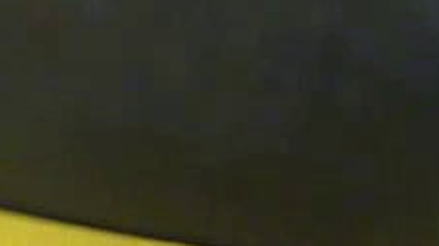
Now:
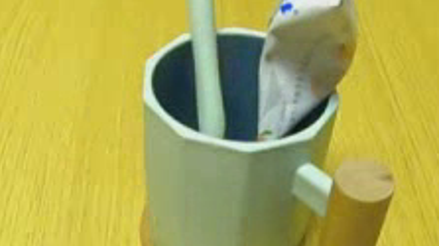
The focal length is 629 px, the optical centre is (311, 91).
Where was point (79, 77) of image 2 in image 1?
out of view
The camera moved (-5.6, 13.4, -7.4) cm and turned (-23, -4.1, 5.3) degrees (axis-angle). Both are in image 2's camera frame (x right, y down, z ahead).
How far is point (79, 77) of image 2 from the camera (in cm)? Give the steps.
In image 1: out of view, so can't triangulate
Depth ≈ 38.7 cm
